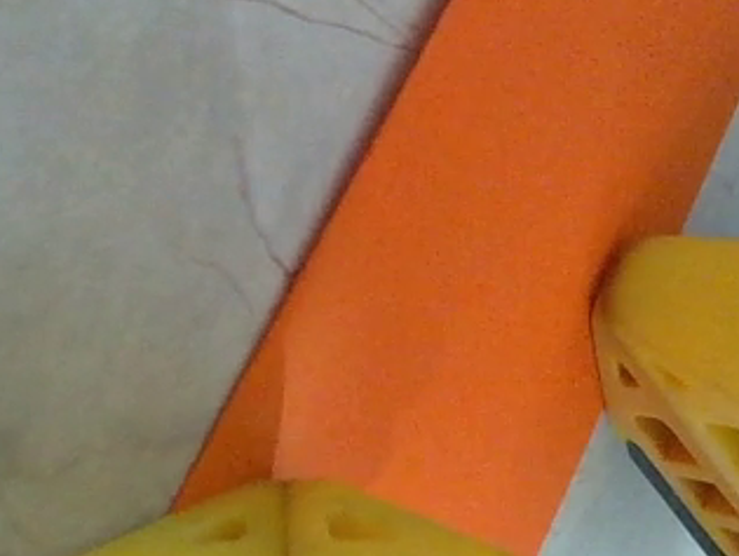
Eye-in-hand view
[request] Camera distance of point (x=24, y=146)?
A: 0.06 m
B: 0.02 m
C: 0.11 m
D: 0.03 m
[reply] A
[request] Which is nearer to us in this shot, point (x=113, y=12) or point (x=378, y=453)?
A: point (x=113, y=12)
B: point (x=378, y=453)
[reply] A
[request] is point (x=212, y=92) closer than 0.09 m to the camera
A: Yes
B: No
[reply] A
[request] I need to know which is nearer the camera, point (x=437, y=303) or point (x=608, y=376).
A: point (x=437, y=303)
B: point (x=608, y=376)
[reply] A
